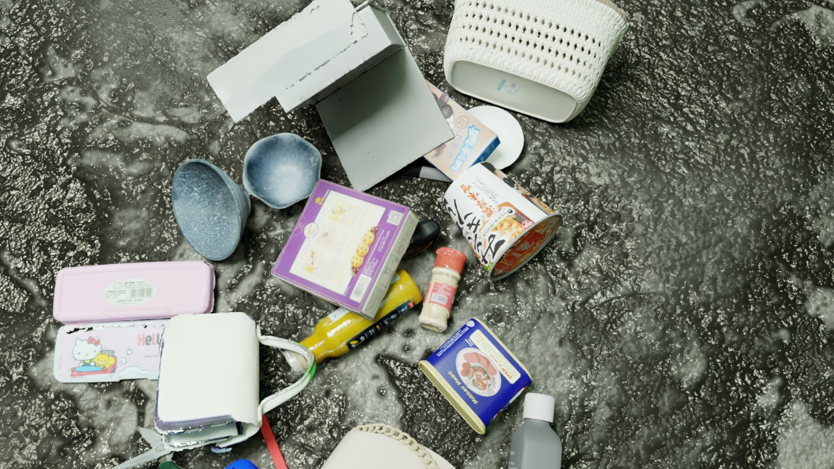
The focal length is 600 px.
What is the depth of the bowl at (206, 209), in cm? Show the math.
Endpoints: (209, 162), (210, 260)
True span ≈ 13.1 cm
Apparent span = √((210 − 209)² + (260 − 162)²) = 98 px
Depth = focal length × true span ÷ apparent span = 600 × 13.1 ÷ 98 = 80.2 cm
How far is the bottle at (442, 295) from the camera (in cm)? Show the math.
Endpoints: (452, 248), (429, 329)
True span ≈ 11.3 cm
Apparent span = √((452 − 429)² + (329 − 248)²) = 84 px
Depth = focal length × true span ÷ apparent span = 600 × 11.3 ÷ 84 = 80.7 cm
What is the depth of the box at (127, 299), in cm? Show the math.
Endpoints: (53, 307), (213, 307)
True span ≈ 20.6 cm
Apparent span = 213 − 53 = 160 px
Depth = focal length × true span ÷ apparent span = 600 × 20.6 ÷ 160 = 77.2 cm
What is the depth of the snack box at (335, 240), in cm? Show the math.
Endpoints: (370, 195), (320, 298)
True span ≈ 14.6 cm
Apparent span = √((370 − 320)² + (298 − 195)²) = 114 px
Depth = focal length × true span ÷ apparent span = 600 × 14.6 ÷ 114 = 76.8 cm
